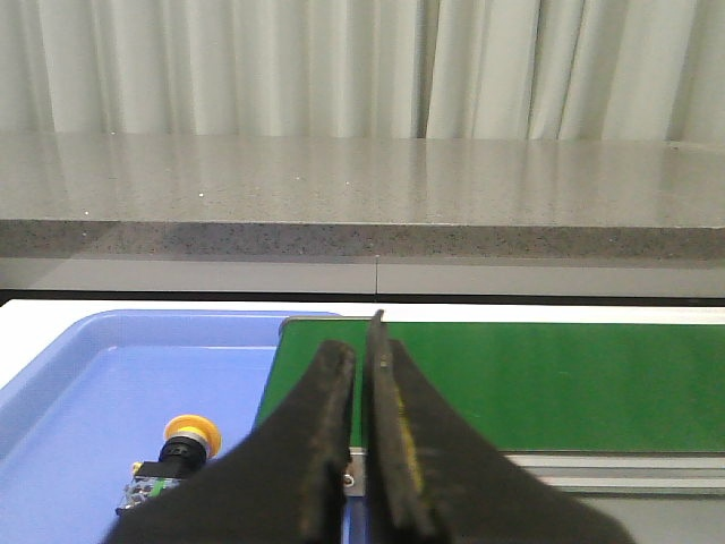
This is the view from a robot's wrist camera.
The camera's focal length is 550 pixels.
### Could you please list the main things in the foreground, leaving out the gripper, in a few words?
Blue tray, black-and-yellow object, green flat surface

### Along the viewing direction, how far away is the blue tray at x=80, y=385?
Somewhere near 18.3 inches.

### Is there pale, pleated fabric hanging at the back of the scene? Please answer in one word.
Yes

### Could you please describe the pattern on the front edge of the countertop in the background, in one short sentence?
It has a fine, speckled, stone-like pattern.

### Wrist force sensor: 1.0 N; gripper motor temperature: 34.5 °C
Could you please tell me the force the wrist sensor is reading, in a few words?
1.0 N

